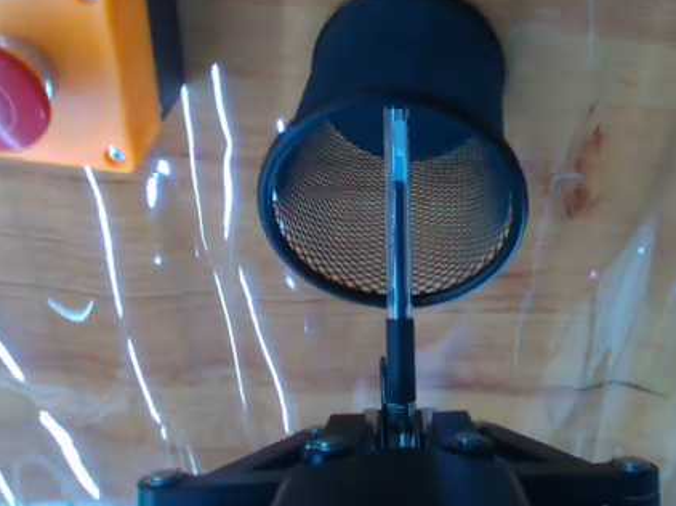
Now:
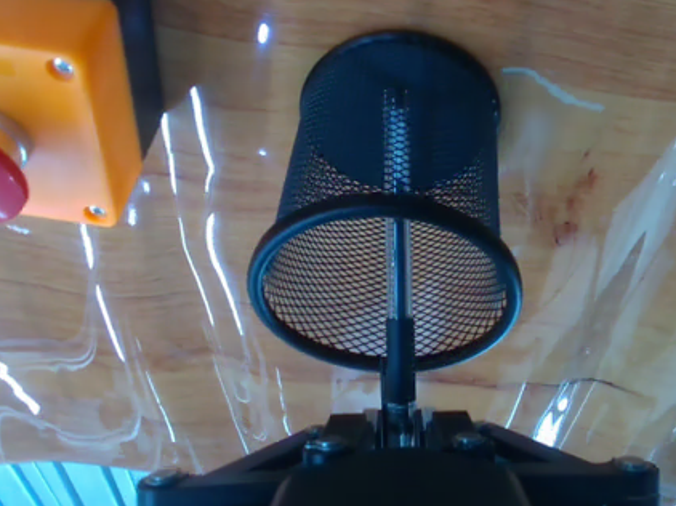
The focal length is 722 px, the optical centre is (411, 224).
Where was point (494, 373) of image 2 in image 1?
[514, 377]
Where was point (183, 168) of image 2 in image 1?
[202, 148]
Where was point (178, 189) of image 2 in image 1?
[197, 172]
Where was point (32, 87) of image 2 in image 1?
[59, 13]
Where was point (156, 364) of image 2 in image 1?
[174, 377]
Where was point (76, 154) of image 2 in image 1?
[97, 90]
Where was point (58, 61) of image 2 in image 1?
out of view
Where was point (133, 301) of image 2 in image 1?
[152, 303]
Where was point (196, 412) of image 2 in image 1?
[213, 436]
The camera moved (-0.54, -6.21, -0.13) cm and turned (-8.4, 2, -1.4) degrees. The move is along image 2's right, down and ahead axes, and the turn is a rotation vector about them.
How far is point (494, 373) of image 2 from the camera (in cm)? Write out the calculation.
Same point in image 1: (514, 377)
Lens distortion: small
Without the rotation = (514, 377) rotated by (8.4, -2, 1.4) degrees = (484, 271)
Disparity in y = 271 - 373 = -102 px
Pixels from centre = 271 - 224 = 47 px
Depth = (focal length · move down - pixels from centre · move ahead) / disparity = (722 · (-6.21) - 47 · (-0.13)) / (-102) = (-4483.62 - (-6.11)) / (-102) = -4477.51 / (-102) = 43.9 cm
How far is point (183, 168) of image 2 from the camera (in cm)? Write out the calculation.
Same point in image 1: (202, 148)
Lens distortion: small
Without the rotation = (202, 148) rotated by (8.4, -2, 1.4) degrees = (171, 31)
Disparity in y = 31 - 168 = -137 px
Pixels from centre = 31 - 224 = -193 px
Depth = (focal length · move down - pixels from centre · move ahead) / disparity = (722 · (-6.21) - (-193) · (-0.13)) / (-137) = (-4483.62 - 25.09) / (-137) = -4508.71 / (-137) = 32.9 cm
